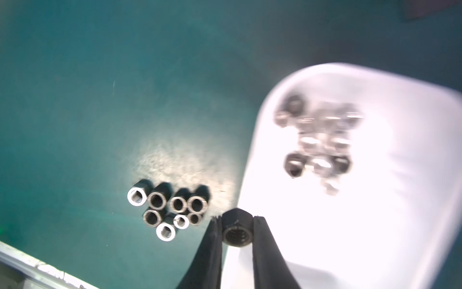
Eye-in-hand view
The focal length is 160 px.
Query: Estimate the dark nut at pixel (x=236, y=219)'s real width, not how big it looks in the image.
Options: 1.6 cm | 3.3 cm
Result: 1.6 cm
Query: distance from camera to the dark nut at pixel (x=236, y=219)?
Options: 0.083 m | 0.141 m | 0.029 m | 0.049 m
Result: 0.083 m
